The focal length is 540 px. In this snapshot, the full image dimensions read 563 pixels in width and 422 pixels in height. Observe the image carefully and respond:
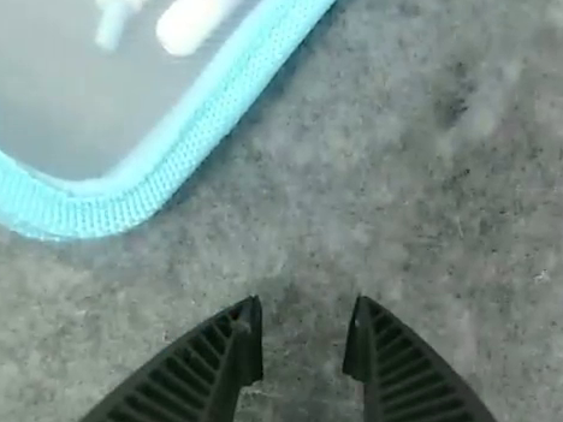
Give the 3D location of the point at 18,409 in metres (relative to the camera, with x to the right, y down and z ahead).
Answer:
(-0.061, 0.046, 0.129)

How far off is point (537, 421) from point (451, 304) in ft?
0.13

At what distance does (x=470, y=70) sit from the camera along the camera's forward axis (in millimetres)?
150

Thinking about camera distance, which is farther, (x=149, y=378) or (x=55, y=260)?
(x=55, y=260)

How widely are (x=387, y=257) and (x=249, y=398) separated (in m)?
0.05

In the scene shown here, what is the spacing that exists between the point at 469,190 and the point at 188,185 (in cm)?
7.5

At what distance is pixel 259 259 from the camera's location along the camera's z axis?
13.8cm

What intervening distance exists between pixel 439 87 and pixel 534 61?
0.03 m

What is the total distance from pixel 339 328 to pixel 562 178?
7.6 cm

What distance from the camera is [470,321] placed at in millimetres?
141

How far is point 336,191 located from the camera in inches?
5.59

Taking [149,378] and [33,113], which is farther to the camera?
[33,113]

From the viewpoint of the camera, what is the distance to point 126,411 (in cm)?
9.2

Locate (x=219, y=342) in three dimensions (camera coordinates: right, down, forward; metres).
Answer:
(-0.013, 0.027, 0.113)

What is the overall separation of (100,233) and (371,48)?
8.5cm

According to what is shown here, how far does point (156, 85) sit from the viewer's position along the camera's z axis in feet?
0.47

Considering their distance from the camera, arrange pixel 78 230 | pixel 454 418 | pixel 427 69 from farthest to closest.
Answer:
pixel 427 69
pixel 78 230
pixel 454 418

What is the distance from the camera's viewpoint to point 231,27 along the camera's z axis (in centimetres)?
14.6

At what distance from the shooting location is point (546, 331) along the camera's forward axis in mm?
143

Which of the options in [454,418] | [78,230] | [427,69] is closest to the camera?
[454,418]

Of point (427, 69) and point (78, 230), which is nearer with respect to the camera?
point (78, 230)

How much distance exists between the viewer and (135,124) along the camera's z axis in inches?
5.52

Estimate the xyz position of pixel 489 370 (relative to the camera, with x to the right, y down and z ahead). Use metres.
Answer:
(0.055, 0.042, 0.140)
